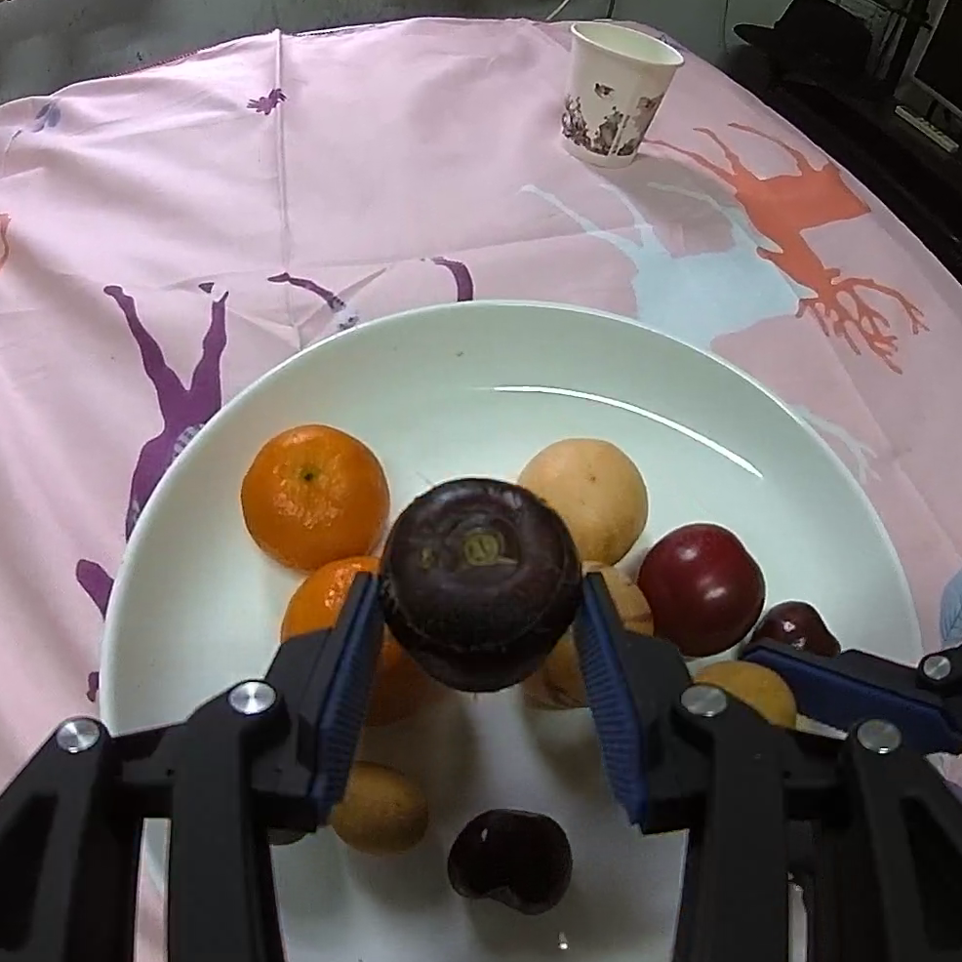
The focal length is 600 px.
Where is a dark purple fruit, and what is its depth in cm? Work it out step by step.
Pixel: (478, 569)
Opposite edges: (414, 659), (541, 502)
Apparent size = √((541 - 414)² + (659 - 502)²) = 202 px
Actual size ≈ 4.0 cm
Depth = focal length × actual size / apparent size = 600 × 4.0 / 202 = 11.9 cm
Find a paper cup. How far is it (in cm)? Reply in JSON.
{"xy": [620, 75], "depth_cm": 29.8}
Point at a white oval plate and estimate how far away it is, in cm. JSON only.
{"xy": [576, 366], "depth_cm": 22.4}
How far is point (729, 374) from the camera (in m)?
0.21
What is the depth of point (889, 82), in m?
1.02
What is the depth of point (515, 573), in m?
0.11
